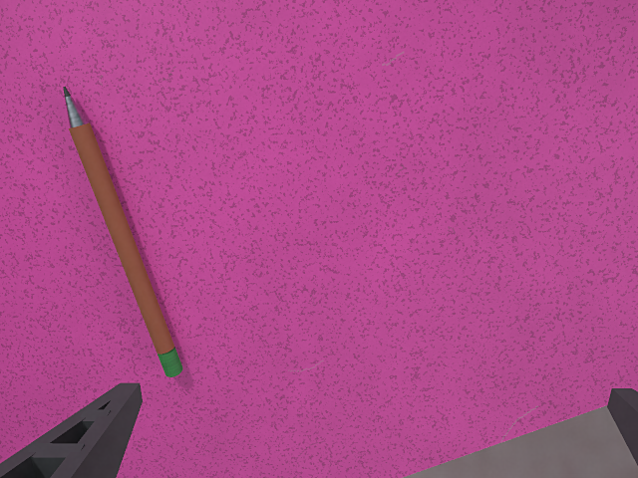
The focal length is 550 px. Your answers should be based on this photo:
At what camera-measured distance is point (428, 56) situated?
209 mm

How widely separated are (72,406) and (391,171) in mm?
191

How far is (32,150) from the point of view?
0.741 ft

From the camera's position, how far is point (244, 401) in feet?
0.87

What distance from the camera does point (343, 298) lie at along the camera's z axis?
0.24 meters

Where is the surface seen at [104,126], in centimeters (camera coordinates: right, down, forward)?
(-8.7, -4.5, 22.2)

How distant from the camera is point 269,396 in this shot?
0.26 meters

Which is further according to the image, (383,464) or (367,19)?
(383,464)

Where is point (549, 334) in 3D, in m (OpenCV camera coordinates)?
(0.102, 0.042, 0.246)

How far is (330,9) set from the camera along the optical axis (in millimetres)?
204

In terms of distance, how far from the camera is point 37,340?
0.26 meters

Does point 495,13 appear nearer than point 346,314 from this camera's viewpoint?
Yes

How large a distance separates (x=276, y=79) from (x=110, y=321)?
0.13 metres

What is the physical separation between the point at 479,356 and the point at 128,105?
186mm

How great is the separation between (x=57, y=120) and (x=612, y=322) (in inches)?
9.84

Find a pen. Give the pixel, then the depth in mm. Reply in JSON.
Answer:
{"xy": [122, 236], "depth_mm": 229}

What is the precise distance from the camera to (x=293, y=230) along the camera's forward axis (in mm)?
234

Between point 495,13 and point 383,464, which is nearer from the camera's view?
point 495,13
